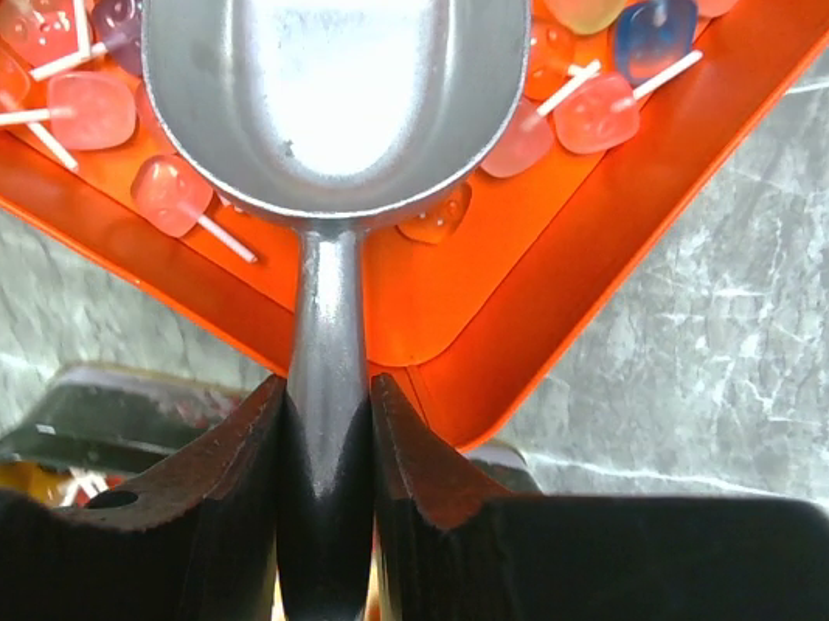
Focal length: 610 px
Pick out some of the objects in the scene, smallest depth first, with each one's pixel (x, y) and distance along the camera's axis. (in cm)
- lollipop: [143, 106]; 16.5 cm
- lollipop: [551, 53]; 16.9 cm
- lollipop: [166, 190]; 17.3 cm
- lollipop: [603, 114]; 17.4 cm
- lollipop: [528, 137]; 17.5 cm
- lollipop: [433, 225]; 18.4 cm

